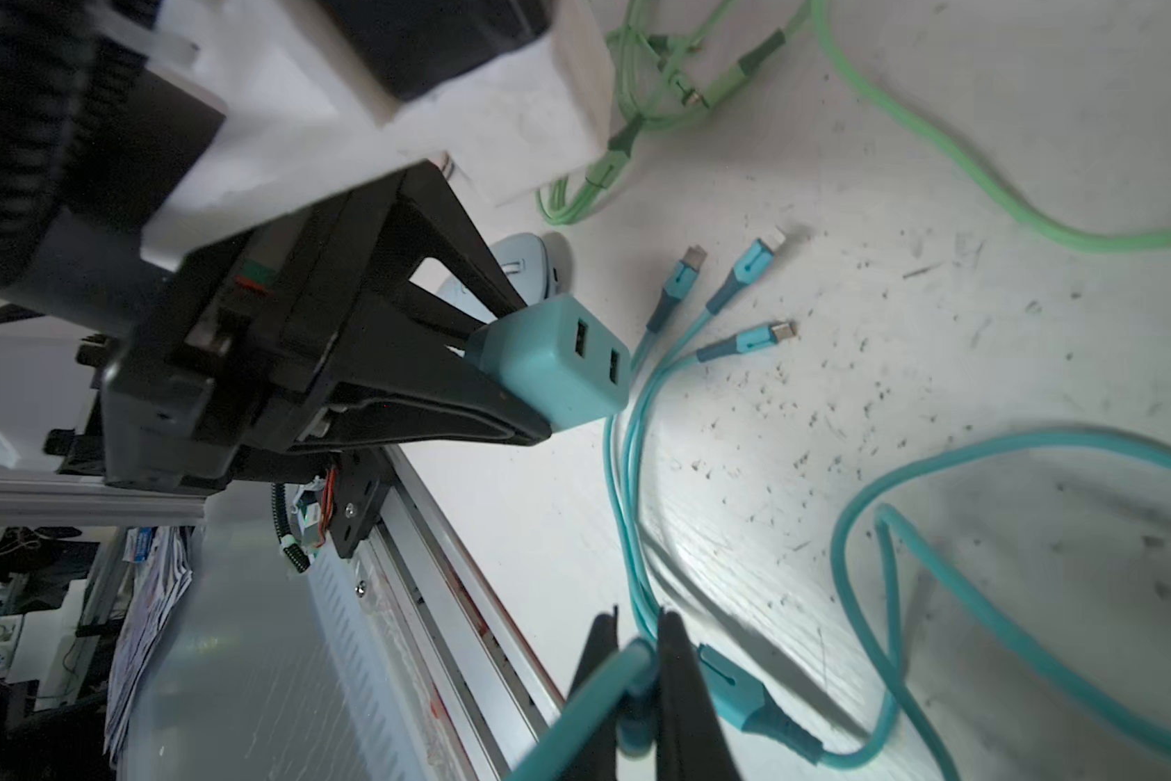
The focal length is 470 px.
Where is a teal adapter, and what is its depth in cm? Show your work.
Position in the image: (550, 352)
Opposite edges: (505, 316), (621, 410)
Size in the image = sqrt((621 - 505)^2 + (410 - 316)^2) = 149 px
Actual size: about 4.8 cm
Distance = focal length * actual size / size in the image = 470 * 4.8 / 149 = 15.1 cm
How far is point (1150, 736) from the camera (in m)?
0.10
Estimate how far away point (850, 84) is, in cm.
18.7
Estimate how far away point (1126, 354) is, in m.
0.12
